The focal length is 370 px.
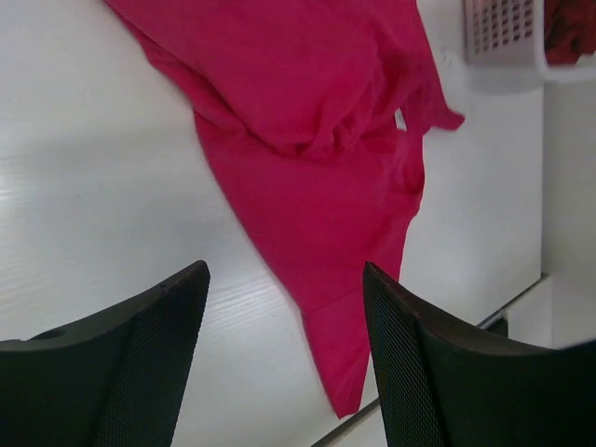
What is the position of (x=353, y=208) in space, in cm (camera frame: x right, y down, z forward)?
(5.5, -1.9, 36.5)

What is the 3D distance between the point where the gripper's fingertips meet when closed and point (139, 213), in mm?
164

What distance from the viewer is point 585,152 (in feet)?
2.060

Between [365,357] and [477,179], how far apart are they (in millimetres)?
310

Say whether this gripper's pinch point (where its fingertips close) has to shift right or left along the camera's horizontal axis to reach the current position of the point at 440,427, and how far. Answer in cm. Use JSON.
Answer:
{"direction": "right", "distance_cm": 3.4}

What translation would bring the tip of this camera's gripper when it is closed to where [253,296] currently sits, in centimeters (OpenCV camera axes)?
(-3.4, 4.7, 18.3)

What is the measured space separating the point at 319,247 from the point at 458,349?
28.8 centimetres

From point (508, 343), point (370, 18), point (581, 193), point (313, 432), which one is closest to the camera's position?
point (508, 343)

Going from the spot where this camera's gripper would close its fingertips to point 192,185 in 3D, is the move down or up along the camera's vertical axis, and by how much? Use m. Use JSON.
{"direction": "up", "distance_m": 0.049}

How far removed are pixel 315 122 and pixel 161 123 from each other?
0.120 metres

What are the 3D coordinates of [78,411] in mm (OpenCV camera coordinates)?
(-39, 32, 64)

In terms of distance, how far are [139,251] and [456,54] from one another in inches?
17.97

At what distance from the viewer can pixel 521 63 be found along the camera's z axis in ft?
1.373

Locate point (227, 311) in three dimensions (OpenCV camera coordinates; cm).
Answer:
(-6.1, 7.4, 31.9)

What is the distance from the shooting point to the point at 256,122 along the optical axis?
0.281m

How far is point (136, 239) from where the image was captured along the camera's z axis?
0.269m

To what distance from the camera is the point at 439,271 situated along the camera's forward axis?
1.647 feet

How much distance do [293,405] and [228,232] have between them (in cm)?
19.8

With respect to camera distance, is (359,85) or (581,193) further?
(581,193)

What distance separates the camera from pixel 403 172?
0.420m

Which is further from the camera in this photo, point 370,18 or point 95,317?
point 370,18

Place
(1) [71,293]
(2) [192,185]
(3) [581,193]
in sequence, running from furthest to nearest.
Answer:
1. (3) [581,193]
2. (2) [192,185]
3. (1) [71,293]

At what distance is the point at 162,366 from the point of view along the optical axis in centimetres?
10.0

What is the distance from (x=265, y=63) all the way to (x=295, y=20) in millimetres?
52

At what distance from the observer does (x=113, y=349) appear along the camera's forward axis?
73 millimetres

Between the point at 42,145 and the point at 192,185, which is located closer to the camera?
the point at 42,145

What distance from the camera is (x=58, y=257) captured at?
9.48 inches
